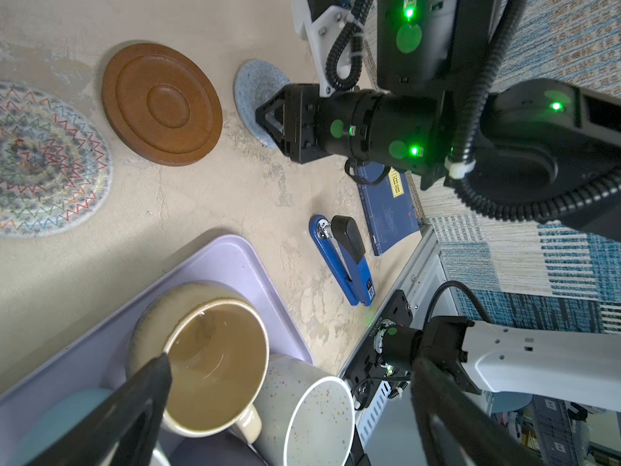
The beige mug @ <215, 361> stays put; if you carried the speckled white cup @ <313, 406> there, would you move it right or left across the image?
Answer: left
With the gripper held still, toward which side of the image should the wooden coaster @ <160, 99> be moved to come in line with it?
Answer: right
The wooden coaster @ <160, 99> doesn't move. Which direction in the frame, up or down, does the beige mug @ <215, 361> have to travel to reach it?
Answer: up
